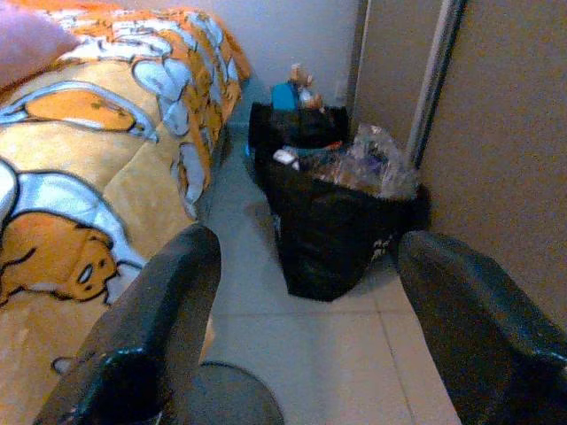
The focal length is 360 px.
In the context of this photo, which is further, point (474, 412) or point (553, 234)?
point (553, 234)

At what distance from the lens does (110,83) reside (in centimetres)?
59.7

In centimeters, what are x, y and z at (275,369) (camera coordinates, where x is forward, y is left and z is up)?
(79.6, 1.7, -35.7)

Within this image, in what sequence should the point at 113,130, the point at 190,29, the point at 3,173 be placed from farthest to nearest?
1. the point at 190,29
2. the point at 113,130
3. the point at 3,173

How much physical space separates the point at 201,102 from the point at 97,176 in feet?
1.794

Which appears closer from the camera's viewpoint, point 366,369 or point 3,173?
point 3,173

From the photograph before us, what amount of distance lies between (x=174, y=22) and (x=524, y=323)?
1172mm

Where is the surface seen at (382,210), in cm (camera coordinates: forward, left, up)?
(85.2, -23.4, -0.3)

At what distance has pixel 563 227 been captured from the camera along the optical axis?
0.519m

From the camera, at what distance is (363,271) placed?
3.107ft

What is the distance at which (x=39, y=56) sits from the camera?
21.98 inches

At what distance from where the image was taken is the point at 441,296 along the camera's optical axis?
8.1 cm

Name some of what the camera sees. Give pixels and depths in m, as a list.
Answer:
- black bag (332, 222): 0.884 m

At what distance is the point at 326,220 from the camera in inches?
34.94

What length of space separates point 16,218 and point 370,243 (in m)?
0.729

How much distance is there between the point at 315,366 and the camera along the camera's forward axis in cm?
80.1

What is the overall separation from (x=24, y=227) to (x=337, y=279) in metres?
0.706

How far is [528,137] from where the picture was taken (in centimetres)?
58.4
